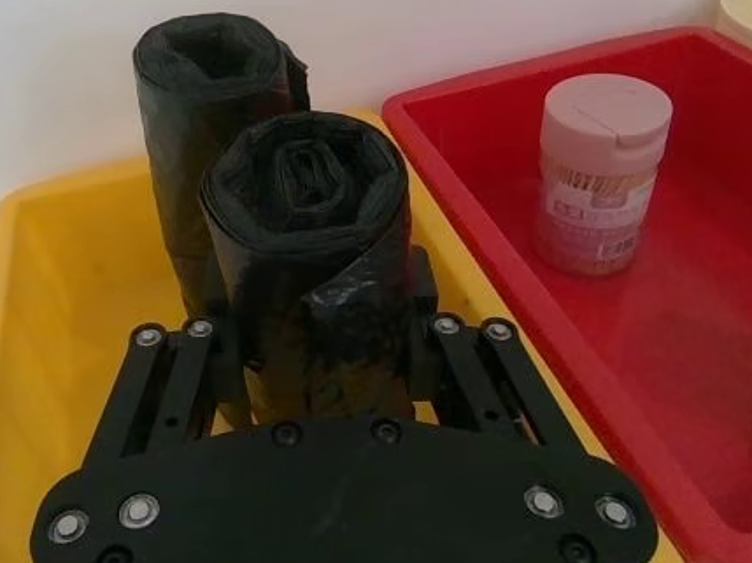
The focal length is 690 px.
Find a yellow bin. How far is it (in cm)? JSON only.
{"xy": [79, 272], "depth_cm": 34.4}
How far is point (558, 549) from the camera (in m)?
0.096
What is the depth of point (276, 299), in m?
0.146
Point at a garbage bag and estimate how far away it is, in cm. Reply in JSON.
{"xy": [305, 199], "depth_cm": 15.1}
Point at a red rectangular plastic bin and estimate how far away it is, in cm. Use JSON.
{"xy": [672, 351], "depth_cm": 29.9}
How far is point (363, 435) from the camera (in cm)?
11.5
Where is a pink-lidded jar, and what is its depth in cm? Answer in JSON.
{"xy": [605, 123], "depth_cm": 28.8}
